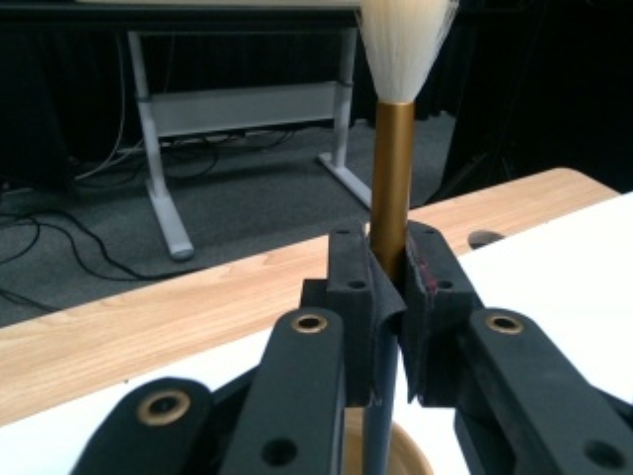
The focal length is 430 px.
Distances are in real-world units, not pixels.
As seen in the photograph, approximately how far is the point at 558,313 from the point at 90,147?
183.5 cm

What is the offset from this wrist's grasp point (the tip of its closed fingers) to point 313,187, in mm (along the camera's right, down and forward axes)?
(-25, -214, 1653)

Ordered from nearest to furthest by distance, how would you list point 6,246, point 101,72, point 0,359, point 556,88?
point 0,359 < point 556,88 < point 6,246 < point 101,72

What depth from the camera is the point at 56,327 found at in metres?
0.32

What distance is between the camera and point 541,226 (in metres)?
0.43

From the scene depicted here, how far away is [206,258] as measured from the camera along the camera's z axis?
137.8cm

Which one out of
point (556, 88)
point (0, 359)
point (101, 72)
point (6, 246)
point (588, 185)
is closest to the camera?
point (0, 359)

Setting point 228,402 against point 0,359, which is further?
point 0,359

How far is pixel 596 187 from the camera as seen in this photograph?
54.5 centimetres

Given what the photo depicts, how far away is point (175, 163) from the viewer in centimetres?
184.1

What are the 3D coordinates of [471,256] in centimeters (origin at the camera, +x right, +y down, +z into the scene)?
(14.2, 1.7, 38.4)

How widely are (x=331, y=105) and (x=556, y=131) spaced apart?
2.850 feet

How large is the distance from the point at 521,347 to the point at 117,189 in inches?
71.73

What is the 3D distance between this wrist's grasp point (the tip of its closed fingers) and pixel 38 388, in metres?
0.27

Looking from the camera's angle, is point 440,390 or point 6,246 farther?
point 6,246

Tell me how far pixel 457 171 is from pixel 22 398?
141.1cm

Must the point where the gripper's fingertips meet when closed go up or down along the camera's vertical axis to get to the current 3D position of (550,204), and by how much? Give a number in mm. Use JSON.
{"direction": "up", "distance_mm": 47}

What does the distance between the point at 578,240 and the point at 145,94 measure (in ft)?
4.35

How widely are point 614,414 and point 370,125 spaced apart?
2382 millimetres

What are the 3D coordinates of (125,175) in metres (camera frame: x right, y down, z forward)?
(-0.768, -0.252, 1.772)

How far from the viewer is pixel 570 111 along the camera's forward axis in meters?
1.07

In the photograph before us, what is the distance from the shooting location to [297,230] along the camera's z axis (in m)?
1.52

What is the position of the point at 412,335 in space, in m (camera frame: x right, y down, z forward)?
(0.019, 0.019, 0.083)

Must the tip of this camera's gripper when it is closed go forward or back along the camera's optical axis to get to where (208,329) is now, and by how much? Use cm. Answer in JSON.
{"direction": "forward", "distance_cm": 21.5}

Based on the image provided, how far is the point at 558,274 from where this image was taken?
1.219ft

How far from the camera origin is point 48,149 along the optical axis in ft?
4.25

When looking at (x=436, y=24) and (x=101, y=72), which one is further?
(x=101, y=72)
